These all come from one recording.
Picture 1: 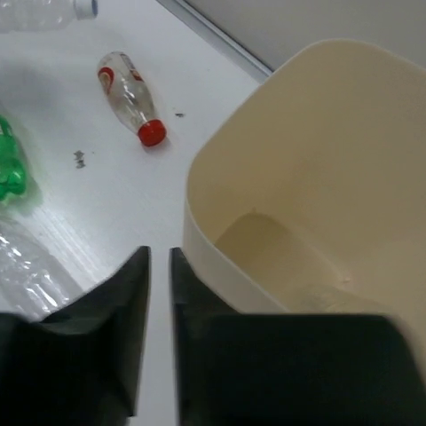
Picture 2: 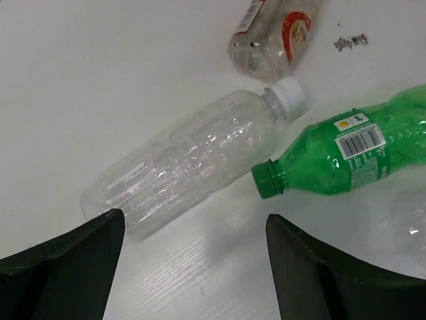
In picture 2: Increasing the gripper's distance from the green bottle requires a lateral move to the left.
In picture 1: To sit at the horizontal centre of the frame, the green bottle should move right.
